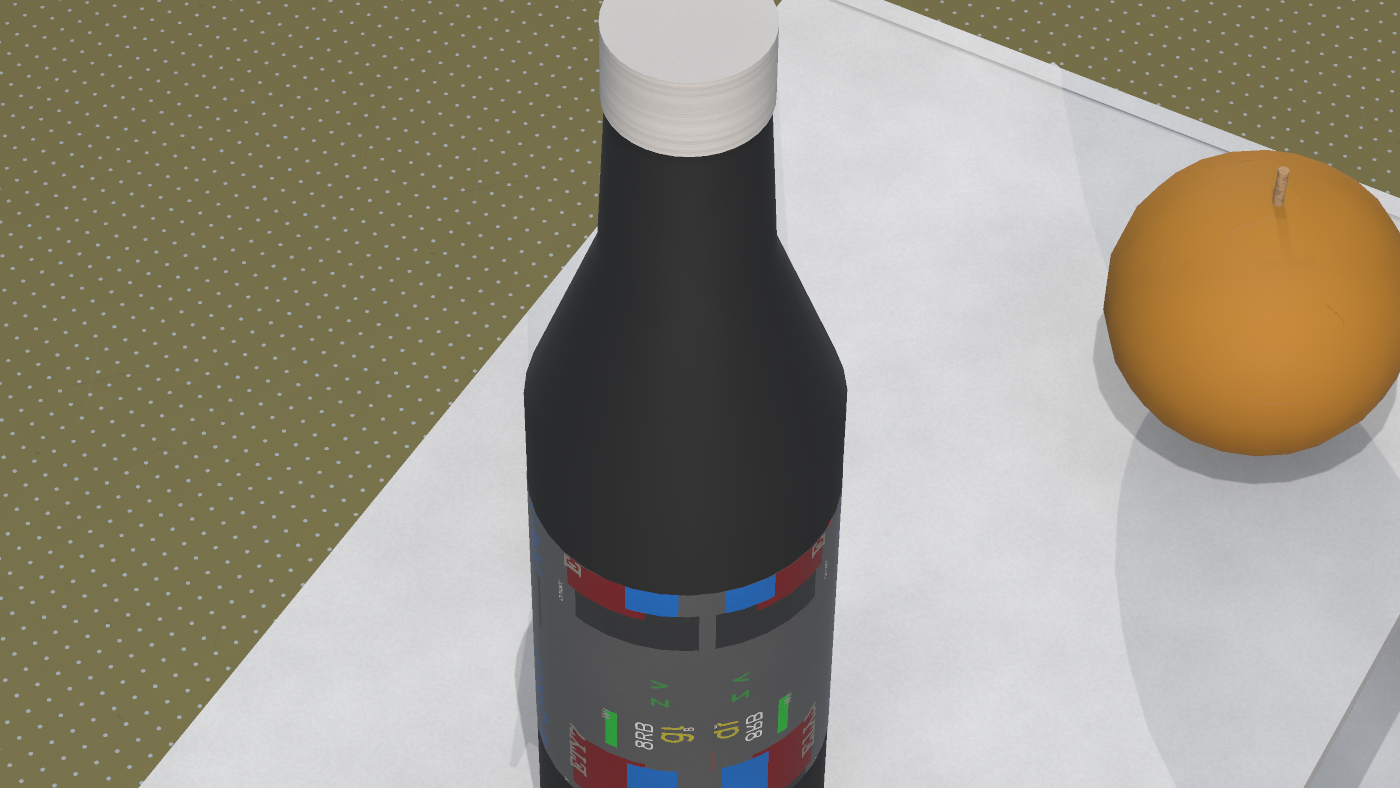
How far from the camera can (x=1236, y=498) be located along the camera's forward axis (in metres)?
0.83

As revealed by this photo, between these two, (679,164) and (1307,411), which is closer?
(679,164)

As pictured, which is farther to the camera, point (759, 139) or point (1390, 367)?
point (1390, 367)

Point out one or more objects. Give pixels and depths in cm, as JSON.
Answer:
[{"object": "bottle", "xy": [685, 436], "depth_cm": 64.2}]

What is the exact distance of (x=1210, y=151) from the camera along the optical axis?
90.9 centimetres

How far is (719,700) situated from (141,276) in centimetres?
192.9

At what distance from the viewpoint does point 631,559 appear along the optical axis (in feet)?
2.17

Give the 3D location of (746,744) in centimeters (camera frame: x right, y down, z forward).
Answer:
(0.9, 6.9, 70.7)

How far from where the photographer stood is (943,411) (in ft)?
2.79

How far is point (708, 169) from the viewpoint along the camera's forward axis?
1.990 ft

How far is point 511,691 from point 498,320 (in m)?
1.76

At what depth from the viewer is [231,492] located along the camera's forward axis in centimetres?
244.3

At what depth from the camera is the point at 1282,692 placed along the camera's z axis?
79.7 cm

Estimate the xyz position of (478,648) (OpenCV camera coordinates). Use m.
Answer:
(-0.049, 0.057, 0.803)

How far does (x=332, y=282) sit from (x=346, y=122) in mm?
162

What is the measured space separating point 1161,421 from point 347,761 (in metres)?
0.20

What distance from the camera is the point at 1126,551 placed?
82.3 centimetres

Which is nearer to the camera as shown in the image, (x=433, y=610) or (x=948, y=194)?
(x=433, y=610)
